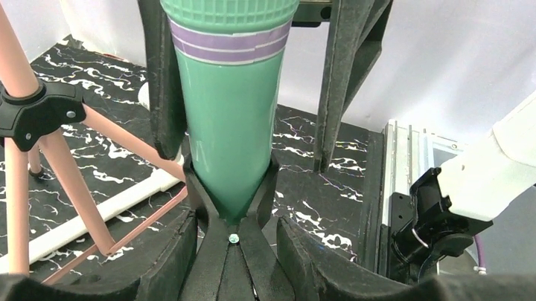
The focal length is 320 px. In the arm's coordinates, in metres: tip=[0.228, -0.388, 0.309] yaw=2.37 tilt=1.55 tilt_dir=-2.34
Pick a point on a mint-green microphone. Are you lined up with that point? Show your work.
Mint-green microphone: pixel (230, 33)
Where the gripper would land if lowered straight down: (236, 219)
Gap right in the picture ≈ -0.010 m
Gap up in the picture ≈ 0.003 m
Picture right, in the arm's axes = (cos(yaw), sin(yaw)) = (cos(2.37), sin(2.37)) = (-0.717, 0.697)
Picture up, in the arm's axes = (-sin(yaw), cos(yaw)) = (-0.697, -0.717)
Move = gap right × picture right + gap up × picture up = -0.010 × (-0.717, 0.697) + 0.003 × (-0.697, -0.717) = (0.005, -0.009) m
New position = tip + move = (0.228, -0.388) + (0.005, -0.009) = (0.233, -0.397) m
Length of the move = √(0.005² + (-0.009)²) = 0.010 m
Lined up (within 0.02 m)? 0.010 < 0.02, so yes
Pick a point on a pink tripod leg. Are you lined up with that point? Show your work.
Pink tripod leg: pixel (53, 144)
Where the gripper would land if lowered straight down: (236, 219)
Gap right in the picture ≈ -0.135 m
Gap up in the picture ≈ 0.092 m
Picture right, in the arm's axes = (cos(yaw), sin(yaw)) = (cos(2.37), sin(2.37)) = (-0.717, 0.697)
Picture up, in the arm's axes = (-sin(yaw), cos(yaw)) = (-0.697, -0.717)
Move = gap right × picture right + gap up × picture up = -0.135 × (-0.717, 0.697) + 0.092 × (-0.697, -0.717) = (0.033, -0.160) m
New position = tip + move = (0.228, -0.388) + (0.033, -0.160) = (0.261, -0.548) m
Length of the move = √(0.033² + (-0.160)²) = 0.163 m
Lined up (within 0.02 m)? 0.163 ≥ 0.02, so no
